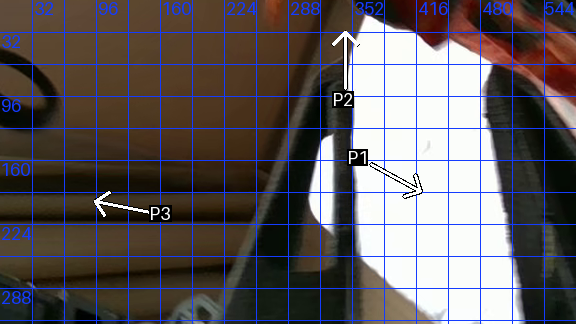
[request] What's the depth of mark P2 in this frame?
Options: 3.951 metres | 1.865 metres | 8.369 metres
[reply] 1.865 metres
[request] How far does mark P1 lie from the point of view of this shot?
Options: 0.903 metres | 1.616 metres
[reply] 0.903 metres
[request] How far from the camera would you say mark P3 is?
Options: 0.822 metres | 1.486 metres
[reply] 1.486 metres
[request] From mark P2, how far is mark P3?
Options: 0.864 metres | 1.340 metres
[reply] 0.864 metres
